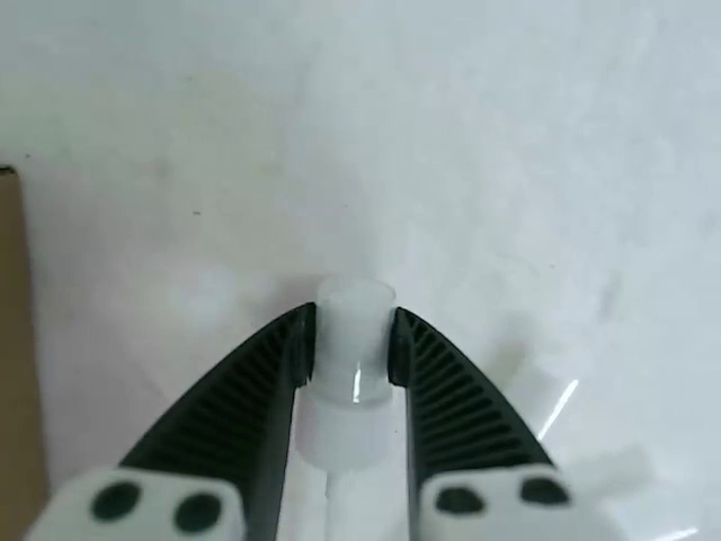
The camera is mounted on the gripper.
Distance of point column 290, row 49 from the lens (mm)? 116 millimetres
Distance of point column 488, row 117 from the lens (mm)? 121 millimetres
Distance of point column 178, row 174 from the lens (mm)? 126 millimetres
